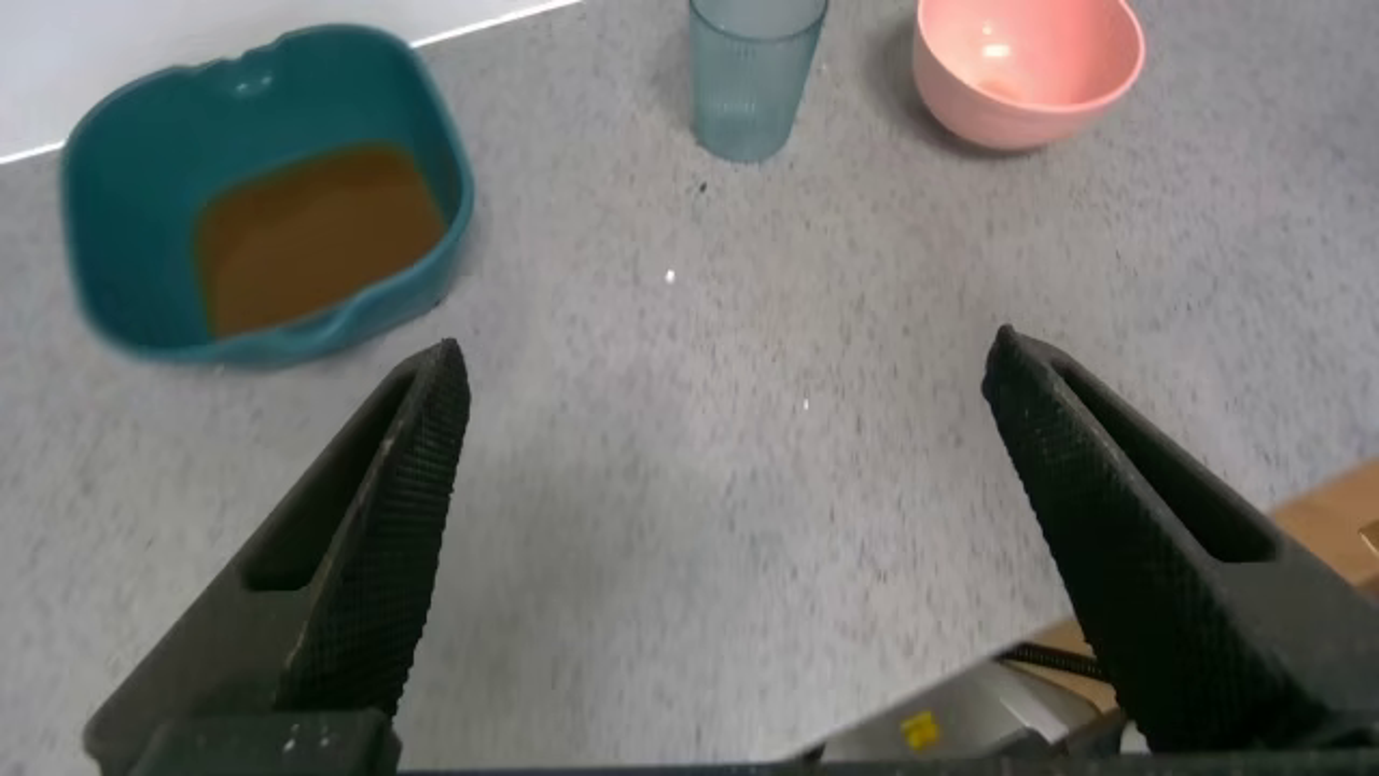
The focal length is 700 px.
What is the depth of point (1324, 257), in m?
0.468
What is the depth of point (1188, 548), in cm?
7.7
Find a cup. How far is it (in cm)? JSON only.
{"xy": [755, 76], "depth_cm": 41.6}
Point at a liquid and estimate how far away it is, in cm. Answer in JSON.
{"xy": [324, 227], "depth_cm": 46.4}
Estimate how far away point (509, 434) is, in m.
0.410
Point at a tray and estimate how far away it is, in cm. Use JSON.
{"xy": [130, 130], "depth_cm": 41.4}
